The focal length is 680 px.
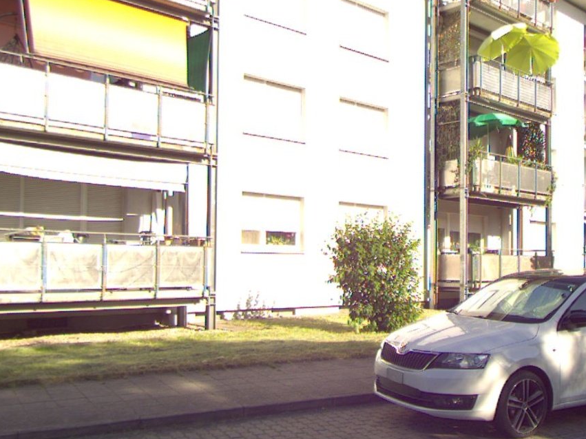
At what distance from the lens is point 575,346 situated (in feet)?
20.5

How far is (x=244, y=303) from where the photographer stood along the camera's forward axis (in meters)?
16.5

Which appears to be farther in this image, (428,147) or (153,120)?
(428,147)

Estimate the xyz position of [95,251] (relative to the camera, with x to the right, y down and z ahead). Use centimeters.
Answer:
(-345, 55, 1223)

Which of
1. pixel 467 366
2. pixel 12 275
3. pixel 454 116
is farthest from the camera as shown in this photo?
pixel 454 116

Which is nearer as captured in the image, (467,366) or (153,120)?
(467,366)

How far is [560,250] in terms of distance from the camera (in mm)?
26398

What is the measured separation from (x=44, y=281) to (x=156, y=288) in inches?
84.0

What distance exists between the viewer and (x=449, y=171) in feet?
67.2

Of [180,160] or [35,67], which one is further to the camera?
[180,160]

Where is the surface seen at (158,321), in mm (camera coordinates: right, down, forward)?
(-2929, 2173, 15129)

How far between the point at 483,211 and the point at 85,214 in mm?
14298

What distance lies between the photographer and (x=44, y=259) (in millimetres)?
11664

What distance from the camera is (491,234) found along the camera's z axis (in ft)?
78.6

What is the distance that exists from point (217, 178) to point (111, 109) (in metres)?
3.98

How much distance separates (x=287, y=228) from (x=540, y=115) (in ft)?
34.8

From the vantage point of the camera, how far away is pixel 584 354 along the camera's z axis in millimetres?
6306

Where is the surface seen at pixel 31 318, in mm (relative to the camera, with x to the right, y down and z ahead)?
(-5149, 1908, 13806)

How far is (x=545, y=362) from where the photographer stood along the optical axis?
6046 millimetres

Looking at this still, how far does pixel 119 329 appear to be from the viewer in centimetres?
1340

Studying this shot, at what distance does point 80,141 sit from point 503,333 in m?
8.89

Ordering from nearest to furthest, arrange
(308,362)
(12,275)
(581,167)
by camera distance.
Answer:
(308,362) < (12,275) < (581,167)

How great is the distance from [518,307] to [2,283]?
8.35 meters
